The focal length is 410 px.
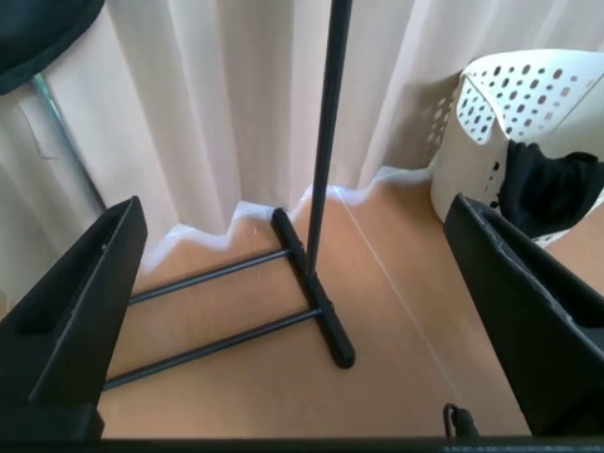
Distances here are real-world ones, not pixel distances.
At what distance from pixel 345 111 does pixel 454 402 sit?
24.74 inches

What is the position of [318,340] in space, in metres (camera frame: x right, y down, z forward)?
(0.033, 0.238, 0.869)

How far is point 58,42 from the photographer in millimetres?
431

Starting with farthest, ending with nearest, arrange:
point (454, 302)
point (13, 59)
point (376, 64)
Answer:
point (454, 302) → point (376, 64) → point (13, 59)

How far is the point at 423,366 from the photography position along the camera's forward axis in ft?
2.783

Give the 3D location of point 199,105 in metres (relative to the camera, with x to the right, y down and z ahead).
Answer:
(-0.177, -0.208, 0.692)

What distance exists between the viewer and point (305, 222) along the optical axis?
1060 mm

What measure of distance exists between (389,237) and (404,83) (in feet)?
1.184

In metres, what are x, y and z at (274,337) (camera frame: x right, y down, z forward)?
(-0.059, 0.234, 0.866)

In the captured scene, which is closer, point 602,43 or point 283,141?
point 283,141

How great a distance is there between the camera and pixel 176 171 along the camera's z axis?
0.824m

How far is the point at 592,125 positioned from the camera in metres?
1.003

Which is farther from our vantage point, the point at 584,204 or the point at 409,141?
the point at 409,141

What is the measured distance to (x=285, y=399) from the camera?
2.596ft

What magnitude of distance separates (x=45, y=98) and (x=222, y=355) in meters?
0.564

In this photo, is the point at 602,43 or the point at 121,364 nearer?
the point at 121,364

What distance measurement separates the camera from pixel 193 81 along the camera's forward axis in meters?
0.653

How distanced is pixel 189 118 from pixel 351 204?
0.536 m

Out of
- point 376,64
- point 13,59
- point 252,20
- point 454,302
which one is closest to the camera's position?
point 13,59

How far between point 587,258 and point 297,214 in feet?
2.295

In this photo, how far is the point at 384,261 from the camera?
3.278 ft

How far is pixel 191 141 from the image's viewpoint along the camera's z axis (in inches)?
29.03

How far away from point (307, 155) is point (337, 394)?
51.9cm
